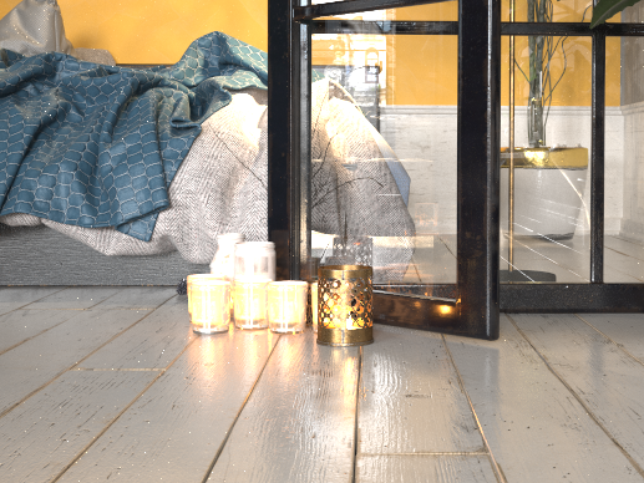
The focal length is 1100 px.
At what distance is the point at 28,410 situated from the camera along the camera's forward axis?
5.08 feet

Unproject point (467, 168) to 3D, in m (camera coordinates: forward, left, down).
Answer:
(2.03, -0.27, -0.14)

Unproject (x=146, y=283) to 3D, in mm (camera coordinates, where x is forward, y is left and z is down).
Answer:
(2993, 464, 109)

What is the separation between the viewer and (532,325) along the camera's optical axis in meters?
2.27

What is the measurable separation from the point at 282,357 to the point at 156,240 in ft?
3.32

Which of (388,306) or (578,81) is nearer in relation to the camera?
(388,306)

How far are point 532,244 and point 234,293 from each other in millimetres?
684

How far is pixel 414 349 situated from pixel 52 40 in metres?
2.69

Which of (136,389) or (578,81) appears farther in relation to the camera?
(578,81)

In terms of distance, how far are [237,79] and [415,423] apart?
73.3 inches

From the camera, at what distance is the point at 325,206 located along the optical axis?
2.35 metres

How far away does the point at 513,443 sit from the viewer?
1322 mm

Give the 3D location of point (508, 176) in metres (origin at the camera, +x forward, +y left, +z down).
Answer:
(2.44, -0.42, -0.15)

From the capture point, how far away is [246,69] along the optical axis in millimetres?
3275

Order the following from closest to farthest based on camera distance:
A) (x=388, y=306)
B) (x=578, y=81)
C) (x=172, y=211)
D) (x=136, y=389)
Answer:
(x=136, y=389) < (x=388, y=306) < (x=578, y=81) < (x=172, y=211)

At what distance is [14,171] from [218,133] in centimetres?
52

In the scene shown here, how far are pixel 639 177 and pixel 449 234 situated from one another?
59 centimetres

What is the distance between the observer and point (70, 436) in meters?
1.40

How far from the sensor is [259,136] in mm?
2998

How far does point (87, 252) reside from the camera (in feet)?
9.82

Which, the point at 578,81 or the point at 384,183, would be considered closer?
the point at 384,183

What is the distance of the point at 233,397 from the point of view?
1.61 m

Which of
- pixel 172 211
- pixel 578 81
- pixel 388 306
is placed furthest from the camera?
pixel 172 211
